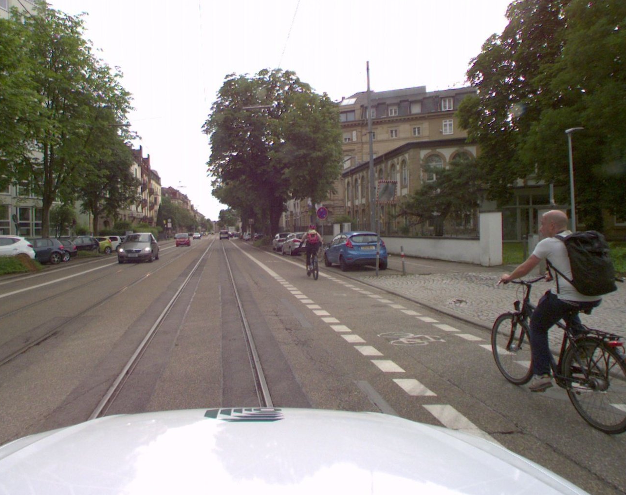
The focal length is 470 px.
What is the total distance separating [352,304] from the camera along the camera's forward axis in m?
10.2

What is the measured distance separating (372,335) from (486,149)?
26.7m

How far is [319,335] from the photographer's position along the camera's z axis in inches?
277

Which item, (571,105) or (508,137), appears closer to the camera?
(571,105)

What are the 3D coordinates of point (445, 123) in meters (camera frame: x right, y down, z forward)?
(16.39, -15.87, 64.12)

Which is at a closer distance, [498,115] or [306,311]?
[306,311]

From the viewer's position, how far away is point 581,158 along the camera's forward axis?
81.4 feet

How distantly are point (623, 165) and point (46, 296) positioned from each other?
71.1 ft

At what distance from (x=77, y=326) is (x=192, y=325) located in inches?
74.8

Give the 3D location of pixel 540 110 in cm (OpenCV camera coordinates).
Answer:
(1122, -694, 2611)

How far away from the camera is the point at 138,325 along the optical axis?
744 cm

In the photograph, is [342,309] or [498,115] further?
[498,115]

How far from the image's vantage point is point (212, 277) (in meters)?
15.2

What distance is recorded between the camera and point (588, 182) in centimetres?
2346

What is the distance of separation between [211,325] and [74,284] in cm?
805

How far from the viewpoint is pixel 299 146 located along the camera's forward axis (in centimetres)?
2516

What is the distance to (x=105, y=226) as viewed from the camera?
64.2 m

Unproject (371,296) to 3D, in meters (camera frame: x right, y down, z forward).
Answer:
(1.21, 1.12, 11.31)

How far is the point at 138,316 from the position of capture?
8.11 m

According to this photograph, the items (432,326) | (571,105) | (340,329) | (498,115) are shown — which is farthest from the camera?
(498,115)

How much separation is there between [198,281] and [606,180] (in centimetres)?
1895

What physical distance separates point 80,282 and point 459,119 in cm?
2606

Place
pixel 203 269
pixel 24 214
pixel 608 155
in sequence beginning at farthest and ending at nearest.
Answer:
pixel 24 214 → pixel 608 155 → pixel 203 269
